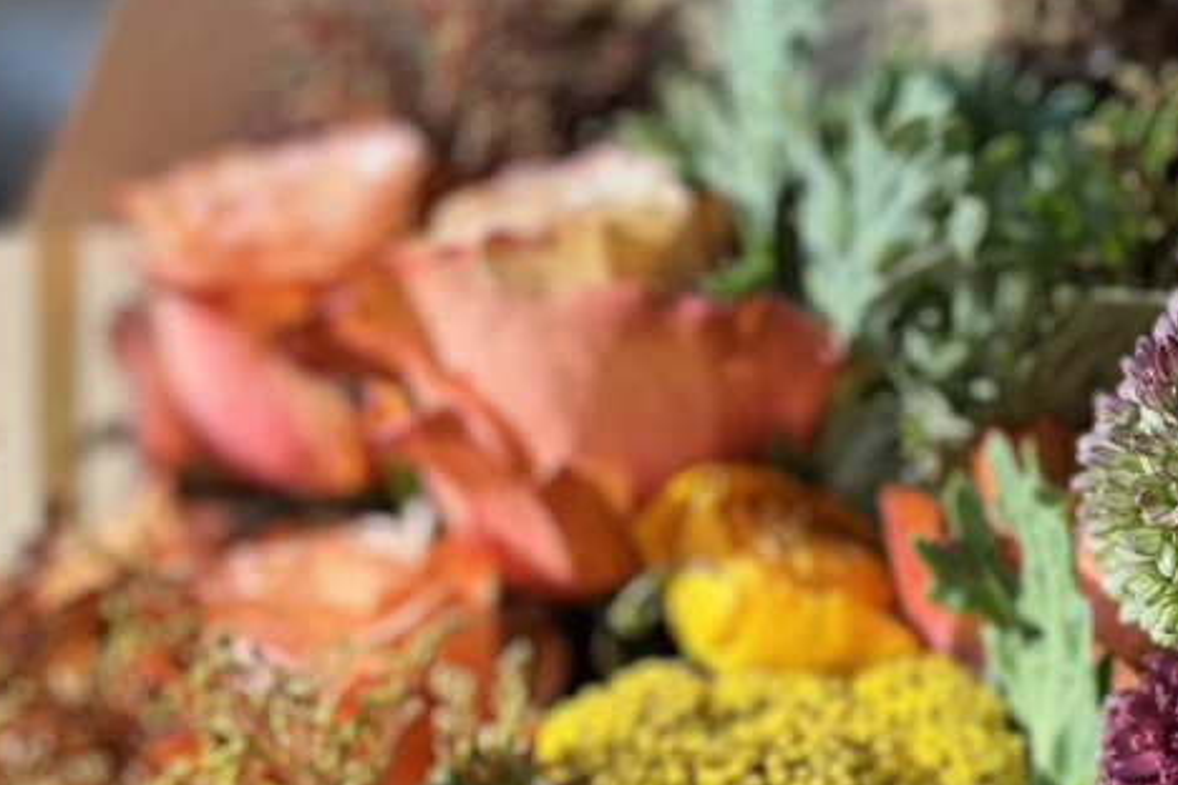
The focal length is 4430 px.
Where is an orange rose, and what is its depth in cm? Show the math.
Position in the image: (577, 366)
Endpoints: (353, 348), (836, 366)
Apparent size = √((836 − 353)² + (366 − 348)²) = 483 px
Actual size ≈ 7.1 cm
Distance from the camera = focal length × actual size ÷ apparent size = 4430 × 7.1 ÷ 483 = 65.1 cm
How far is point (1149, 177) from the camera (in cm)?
64.5
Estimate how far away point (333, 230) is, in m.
0.690
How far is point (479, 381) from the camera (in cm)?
64.7
